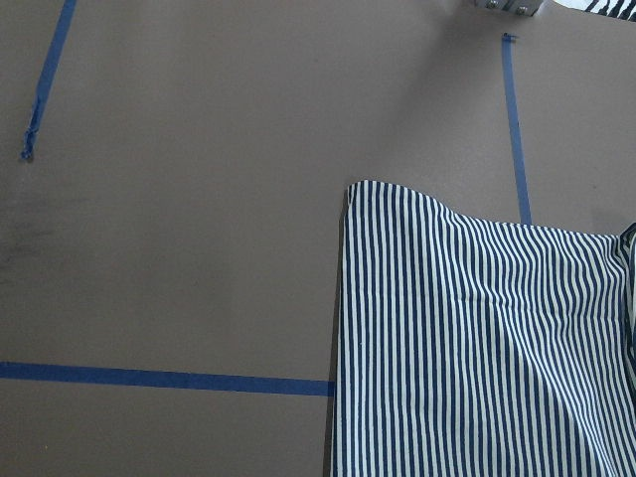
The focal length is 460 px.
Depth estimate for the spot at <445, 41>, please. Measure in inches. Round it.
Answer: Roughly 18 inches.
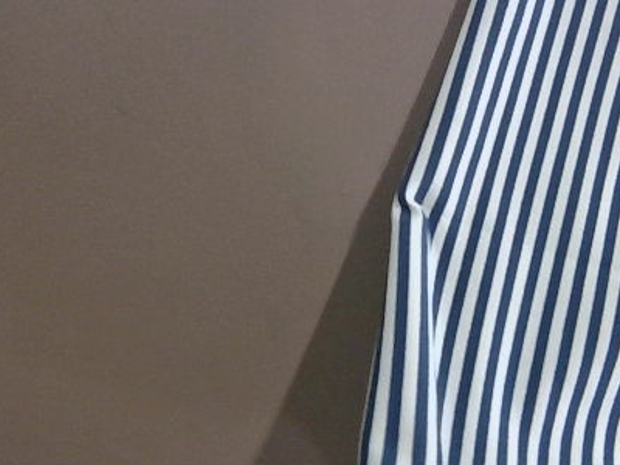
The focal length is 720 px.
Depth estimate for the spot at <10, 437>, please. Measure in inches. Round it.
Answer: Roughly 9 inches.
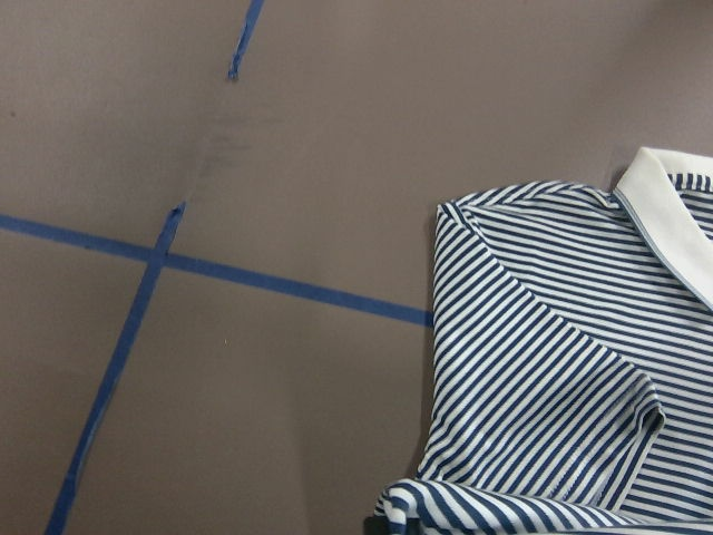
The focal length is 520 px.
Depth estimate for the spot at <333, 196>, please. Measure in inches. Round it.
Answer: Roughly 14 inches.
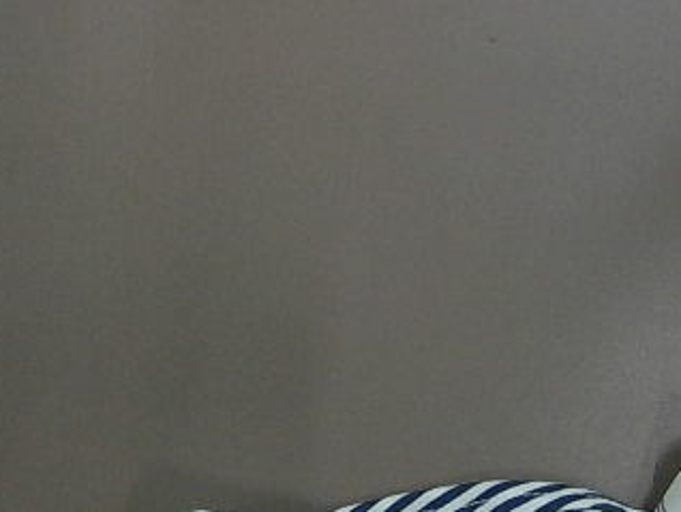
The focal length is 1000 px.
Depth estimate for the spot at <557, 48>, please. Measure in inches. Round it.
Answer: Roughly 15 inches.
